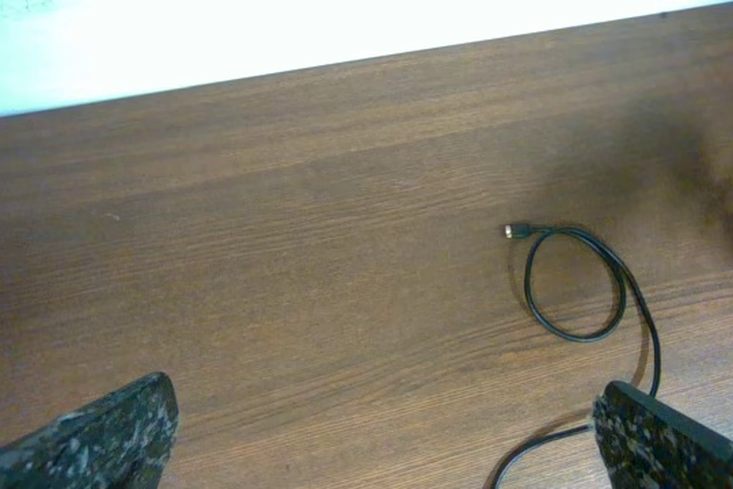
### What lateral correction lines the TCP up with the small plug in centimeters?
My estimate is 13.4 centimetres to the right.

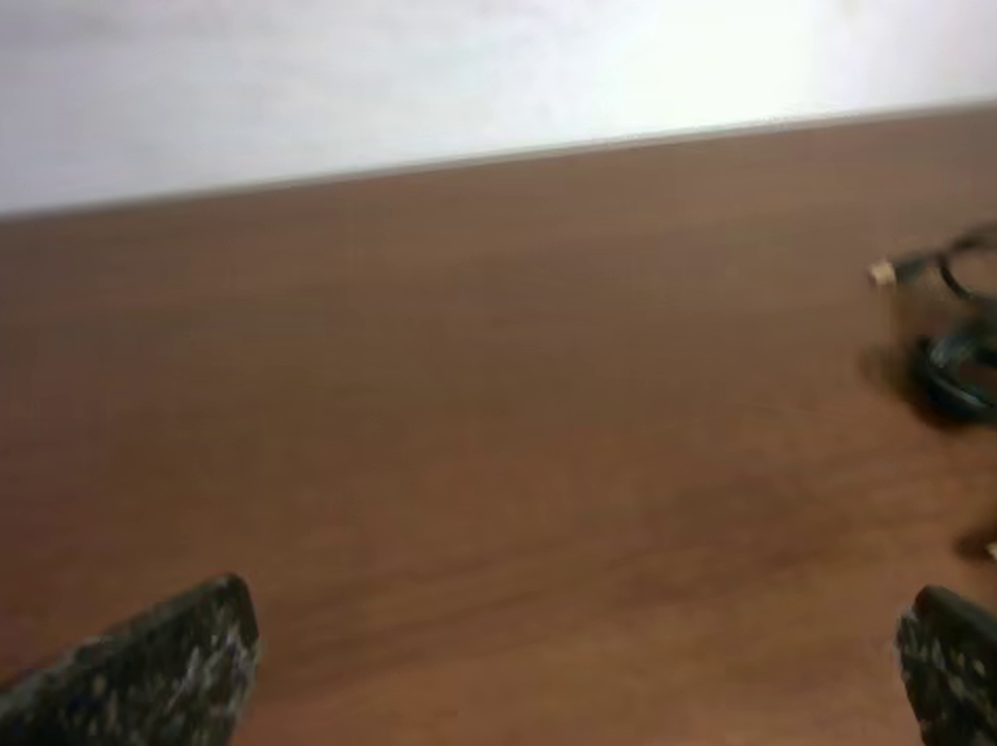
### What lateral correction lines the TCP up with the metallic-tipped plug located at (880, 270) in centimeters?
My estimate is 19.5 centimetres to the right.

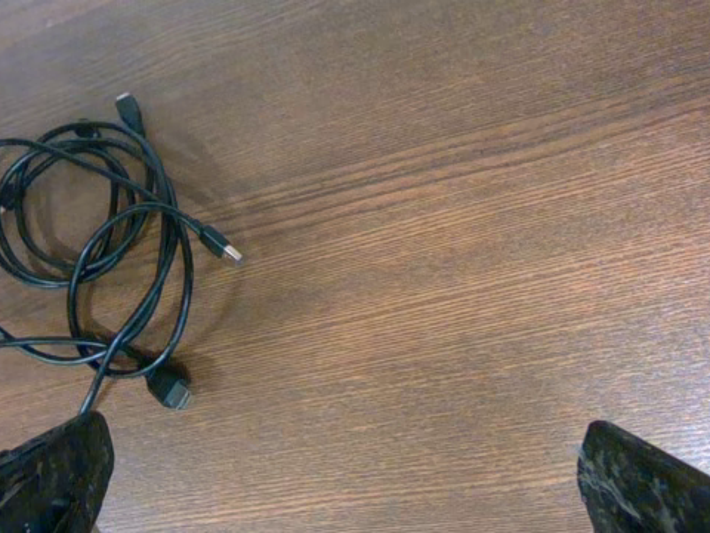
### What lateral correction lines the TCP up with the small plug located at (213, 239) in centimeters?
My estimate is 9.4 centimetres to the left.

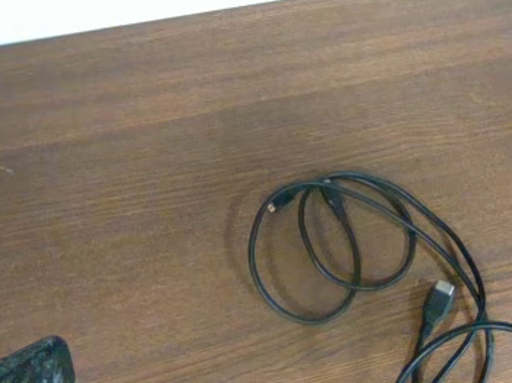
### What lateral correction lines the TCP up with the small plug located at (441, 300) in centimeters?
My estimate is 11.6 centimetres to the right.

